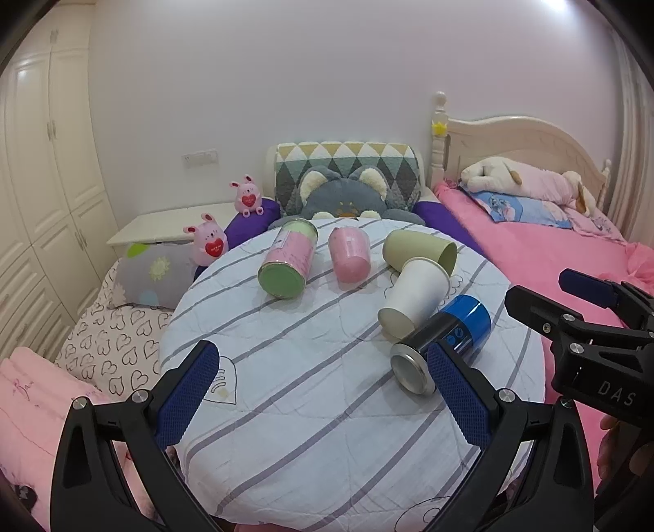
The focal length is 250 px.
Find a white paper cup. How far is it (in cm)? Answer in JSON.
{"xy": [413, 298], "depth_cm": 26.7}
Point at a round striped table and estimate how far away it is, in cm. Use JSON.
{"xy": [310, 409], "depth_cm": 21.7}
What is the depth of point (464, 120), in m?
0.985
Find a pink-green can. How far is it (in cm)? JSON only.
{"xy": [288, 262], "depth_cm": 32.2}
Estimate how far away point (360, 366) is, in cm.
25.7
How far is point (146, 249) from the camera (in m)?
1.015
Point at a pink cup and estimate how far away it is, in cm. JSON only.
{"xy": [350, 254], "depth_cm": 35.0}
